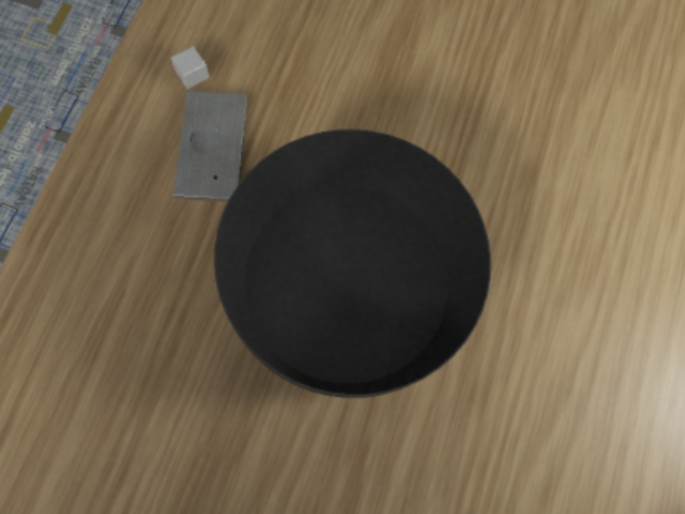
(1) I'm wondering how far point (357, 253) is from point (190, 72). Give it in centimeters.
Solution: 21.1
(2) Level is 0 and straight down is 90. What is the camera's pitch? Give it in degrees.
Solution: 74
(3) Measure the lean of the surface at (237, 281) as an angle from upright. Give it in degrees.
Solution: 21
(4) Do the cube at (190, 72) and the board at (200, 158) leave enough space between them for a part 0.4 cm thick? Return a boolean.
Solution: True
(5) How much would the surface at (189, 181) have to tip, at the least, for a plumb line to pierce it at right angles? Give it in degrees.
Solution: 0
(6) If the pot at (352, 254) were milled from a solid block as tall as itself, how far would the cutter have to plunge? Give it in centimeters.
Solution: 7.5
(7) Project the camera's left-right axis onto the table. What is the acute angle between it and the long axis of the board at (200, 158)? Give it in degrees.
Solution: 88
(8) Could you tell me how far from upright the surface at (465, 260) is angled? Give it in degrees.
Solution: 13
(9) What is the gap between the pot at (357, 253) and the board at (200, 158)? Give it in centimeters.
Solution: 2.6
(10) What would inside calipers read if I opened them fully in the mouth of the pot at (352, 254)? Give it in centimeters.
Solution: 19.0
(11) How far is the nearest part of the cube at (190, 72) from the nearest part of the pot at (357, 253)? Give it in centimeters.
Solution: 12.8
